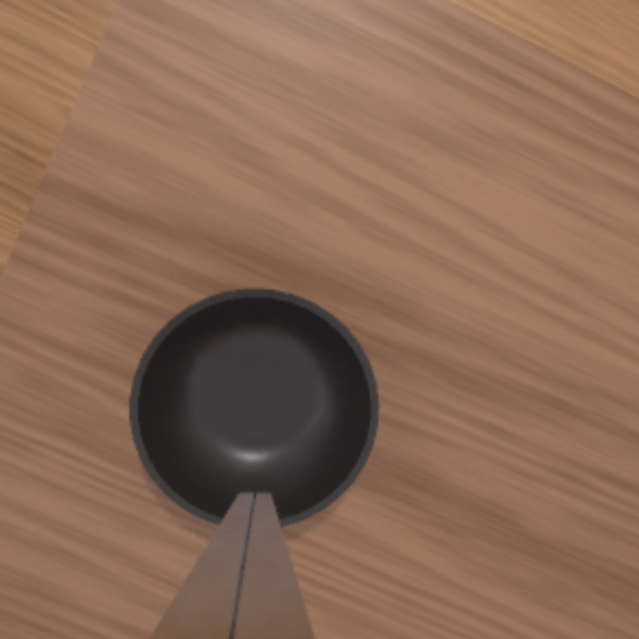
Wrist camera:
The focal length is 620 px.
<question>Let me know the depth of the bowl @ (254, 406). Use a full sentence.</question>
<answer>The estimated depth of the bowl @ (254, 406) from the camera is 24.9 cm.</answer>
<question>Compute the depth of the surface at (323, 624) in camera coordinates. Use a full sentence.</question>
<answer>From where the picture was taken, the surface at (323, 624) is about 27.3 cm away.</answer>
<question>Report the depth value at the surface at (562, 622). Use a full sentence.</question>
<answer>The surface at (562, 622) sits 28.0 cm from the camera.</answer>
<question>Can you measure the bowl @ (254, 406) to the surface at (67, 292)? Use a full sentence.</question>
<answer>The surface at (67, 292) lies at a distance from the bowl @ (254, 406) of about 8.5 cm.</answer>
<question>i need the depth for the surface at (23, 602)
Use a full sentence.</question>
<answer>In this image, the depth of the surface at (23, 602) is roughly 26.1 cm.</answer>
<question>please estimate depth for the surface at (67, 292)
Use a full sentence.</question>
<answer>The z-distance from the camera to the surface at (67, 292) is 24.0 cm.</answer>
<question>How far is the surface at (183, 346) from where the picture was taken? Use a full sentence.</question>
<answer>The surface at (183, 346) is at a depth of 23.3 cm.</answer>
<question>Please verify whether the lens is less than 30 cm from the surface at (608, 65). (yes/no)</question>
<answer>yes</answer>
